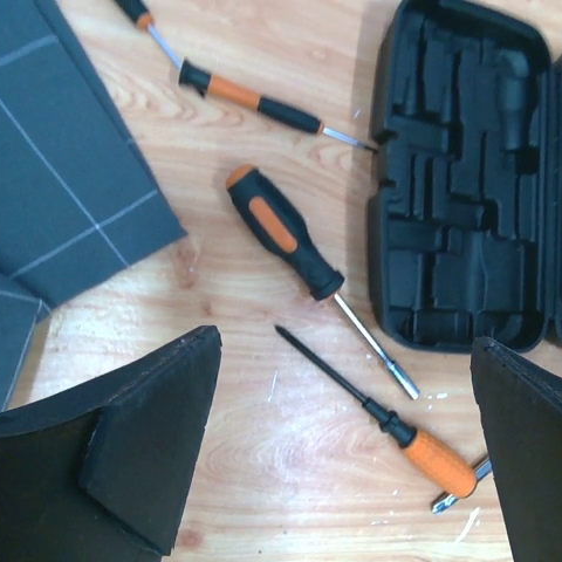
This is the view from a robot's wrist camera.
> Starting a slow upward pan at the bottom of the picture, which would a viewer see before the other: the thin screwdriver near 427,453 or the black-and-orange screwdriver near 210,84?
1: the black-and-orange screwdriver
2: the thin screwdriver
2
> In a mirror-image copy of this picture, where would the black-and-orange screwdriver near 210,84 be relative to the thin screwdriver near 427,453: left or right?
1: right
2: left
1
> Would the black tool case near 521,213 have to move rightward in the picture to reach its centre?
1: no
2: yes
1
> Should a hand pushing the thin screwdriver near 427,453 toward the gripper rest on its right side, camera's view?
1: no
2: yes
2
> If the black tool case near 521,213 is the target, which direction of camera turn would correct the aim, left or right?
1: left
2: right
2
